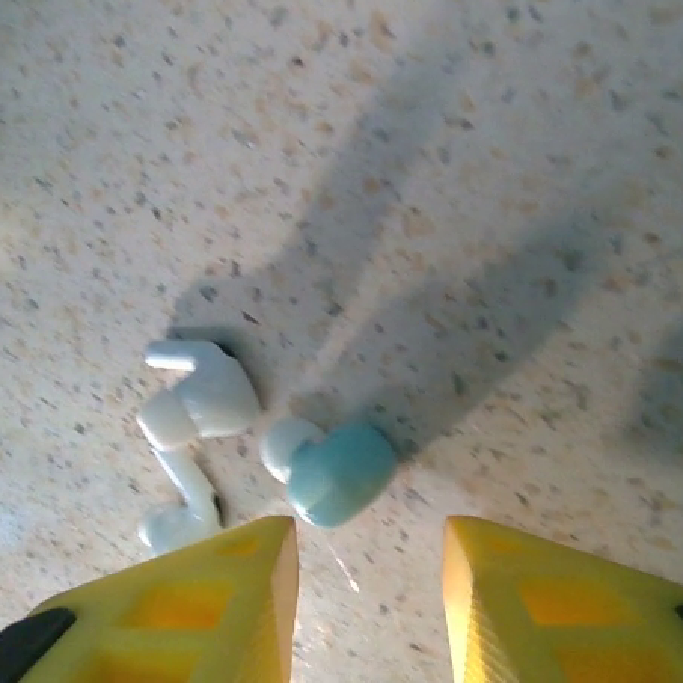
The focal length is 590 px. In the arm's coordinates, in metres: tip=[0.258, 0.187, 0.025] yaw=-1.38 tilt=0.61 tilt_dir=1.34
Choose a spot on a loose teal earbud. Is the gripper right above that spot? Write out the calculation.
Loose teal earbud: at (336, 469)
Where the gripper would land: (416, 503)
Gap right in the picture ≈ -0.009 m
Gap up in the picture ≈ 0.009 m
Picture right, in the arm's axes = (cos(yaw), sin(yaw)) = (cos(-1.38), sin(-1.38)) = (0.190, -0.982)
Picture up, in the arm's axes = (-sin(yaw), cos(yaw)) = (0.982, 0.190)
Move = gap right × picture right + gap up × picture up = -0.009 × (0.190, -0.982) + 0.009 × (0.982, 0.190) = (0.007, 0.011) m
Goal = tip + move = (0.258, 0.187) + (0.007, 0.011) = (0.265, 0.198) m
Length of the move = √(0.007² + 0.011²) = 0.013 m
Lined up (within 0.02 m)? 0.013 < 0.02, so yes
